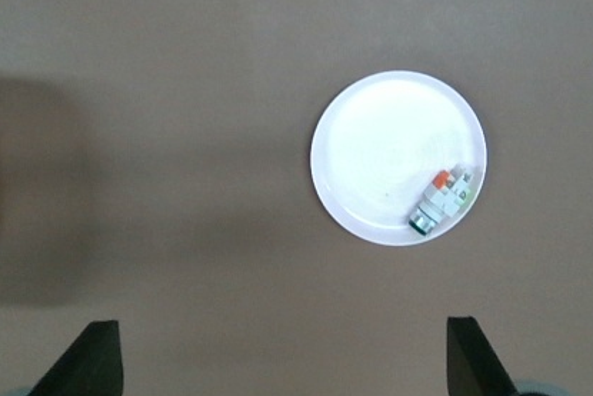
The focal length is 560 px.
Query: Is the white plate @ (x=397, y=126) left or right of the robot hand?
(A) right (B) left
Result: A
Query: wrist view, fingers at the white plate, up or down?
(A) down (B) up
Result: B
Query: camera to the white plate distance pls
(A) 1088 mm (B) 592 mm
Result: B
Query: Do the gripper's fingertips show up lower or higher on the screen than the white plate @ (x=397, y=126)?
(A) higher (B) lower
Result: B
